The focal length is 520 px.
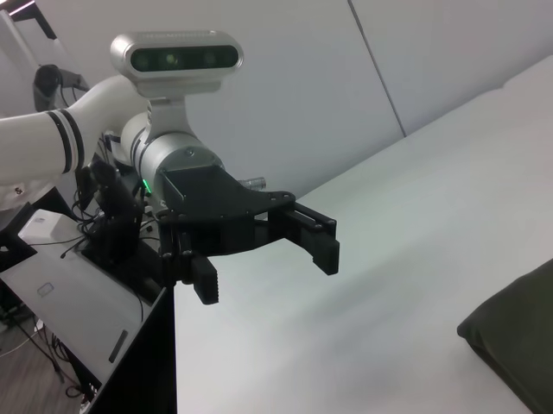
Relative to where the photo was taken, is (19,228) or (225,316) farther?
(19,228)

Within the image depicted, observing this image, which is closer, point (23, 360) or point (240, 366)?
point (240, 366)

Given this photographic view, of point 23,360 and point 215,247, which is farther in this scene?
point 23,360

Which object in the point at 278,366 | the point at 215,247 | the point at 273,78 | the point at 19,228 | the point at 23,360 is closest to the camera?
the point at 215,247

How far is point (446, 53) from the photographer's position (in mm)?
825

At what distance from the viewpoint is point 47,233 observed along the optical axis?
170.4cm

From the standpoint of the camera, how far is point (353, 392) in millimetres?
413

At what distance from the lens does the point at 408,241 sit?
1.845 feet

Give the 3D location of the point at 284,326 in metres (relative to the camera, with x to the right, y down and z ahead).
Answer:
(0.004, 0.122, 0.542)

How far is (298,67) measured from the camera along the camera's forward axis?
785 mm

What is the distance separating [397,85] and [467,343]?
52.5 centimetres

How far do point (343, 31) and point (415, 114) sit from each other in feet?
0.592

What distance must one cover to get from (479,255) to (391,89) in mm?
417

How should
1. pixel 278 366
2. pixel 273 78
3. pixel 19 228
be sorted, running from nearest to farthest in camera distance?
pixel 278 366 → pixel 273 78 → pixel 19 228

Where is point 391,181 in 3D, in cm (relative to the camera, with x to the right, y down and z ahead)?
(15.1, -3.8, 71.5)

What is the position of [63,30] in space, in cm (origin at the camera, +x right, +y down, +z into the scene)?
(-29.2, -24.1, 71.1)

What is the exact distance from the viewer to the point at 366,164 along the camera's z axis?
81.8 centimetres

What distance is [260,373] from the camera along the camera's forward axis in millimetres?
494

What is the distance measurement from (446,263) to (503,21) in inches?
20.27

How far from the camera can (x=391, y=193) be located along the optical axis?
0.683 meters

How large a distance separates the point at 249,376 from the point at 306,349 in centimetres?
6.1

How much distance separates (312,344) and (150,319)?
343 millimetres

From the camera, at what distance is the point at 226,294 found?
0.670 m
